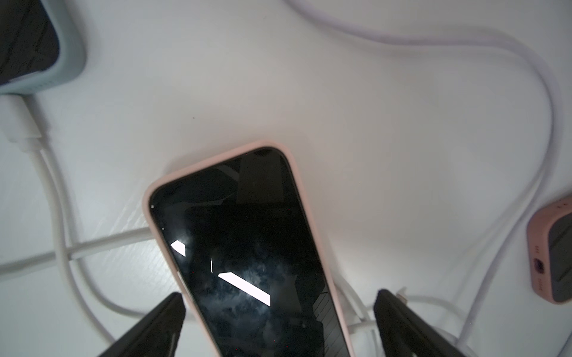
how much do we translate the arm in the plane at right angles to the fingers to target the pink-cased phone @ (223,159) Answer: left by 1.2 in; up by 2.1 in
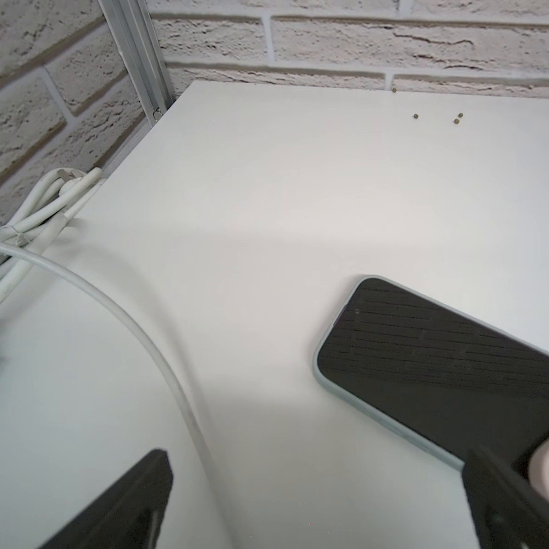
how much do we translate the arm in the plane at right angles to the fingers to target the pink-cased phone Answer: right by 3.7 in; down by 1.4 in
